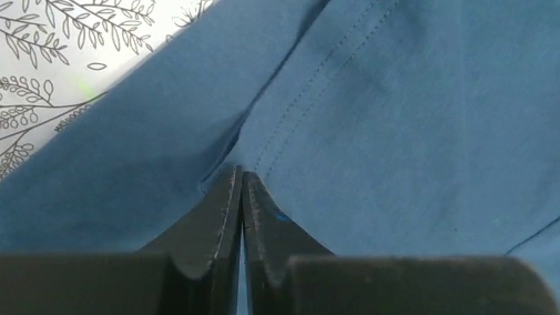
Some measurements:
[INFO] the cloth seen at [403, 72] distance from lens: 16.2 cm
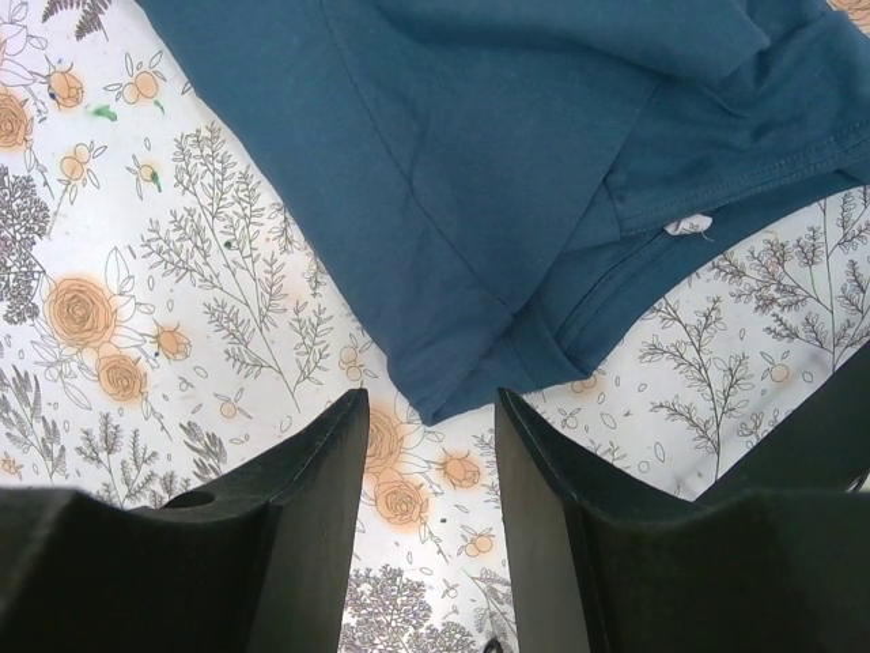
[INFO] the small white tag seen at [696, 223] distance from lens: 24.4 cm
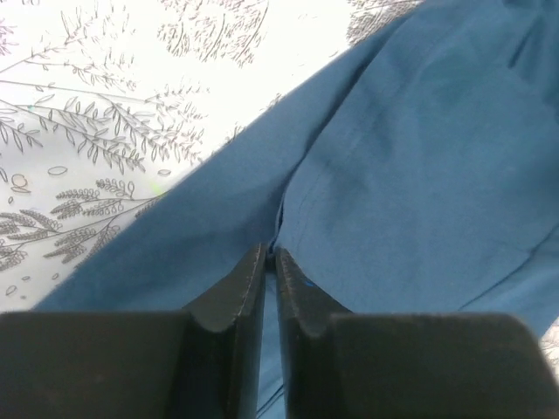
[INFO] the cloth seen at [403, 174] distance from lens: 18.8 cm
